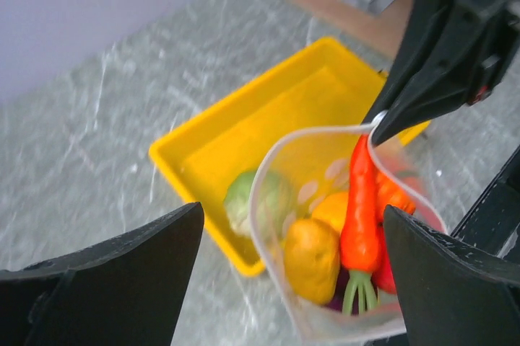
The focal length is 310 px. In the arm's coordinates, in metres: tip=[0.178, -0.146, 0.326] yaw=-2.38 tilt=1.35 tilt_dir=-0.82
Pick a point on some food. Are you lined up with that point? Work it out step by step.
Food: at (311, 256)
Where the gripper would land if it went straight down: (290, 271)
Error right in the image ≈ 0.020 m
Error up in the image ≈ 0.012 m
Image right, in the arm's axes = (cos(yaw), sin(yaw)) = (cos(-2.38), sin(-2.38)) = (-0.724, -0.690)
Image up, in the arm's axes = (-sin(yaw), cos(yaw)) = (0.690, -0.724)
Move = error right × image right + error up × image up = 0.020 × (-0.724, -0.690) + 0.012 × (0.690, -0.724) = (-0.006, -0.022) m
New position = tip + move = (0.178, -0.146) + (-0.006, -0.022) = (0.172, -0.168) m
Distance to move = √((-0.006)² + (-0.022)²) = 0.023 m
Lined up (within 0.02 m)? 0.023 ≥ 0.02, so no
